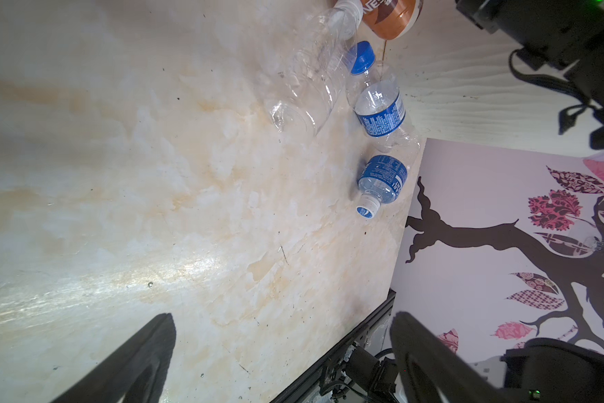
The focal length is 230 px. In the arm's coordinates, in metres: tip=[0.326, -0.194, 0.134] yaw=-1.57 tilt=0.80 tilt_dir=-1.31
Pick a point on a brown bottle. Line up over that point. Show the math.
Brown bottle: at (390, 16)
Spot straight below the gripper: (165, 233)
Error right in the picture ≈ 0.238 m
Error up in the picture ≈ 0.182 m
Picture right, in the arm's axes = (cos(yaw), sin(yaw)) = (cos(-1.57), sin(-1.57)) = (0.001, -1.000)
Picture up, in the arm's axes = (-sin(yaw), cos(yaw)) = (1.000, 0.001)
Move = error right × picture right + error up × picture up = 0.238 × (0.001, -1.000) + 0.182 × (1.000, 0.001) = (0.182, -0.238) m
Target = tip + move = (0.326, -0.194) + (0.182, -0.238) = (0.508, -0.432) m
Length of the move = √(0.182² + (-0.238)²) = 0.300 m
Lined up before the move (within 0.02 m)? 0.300 ≥ 0.02, so no
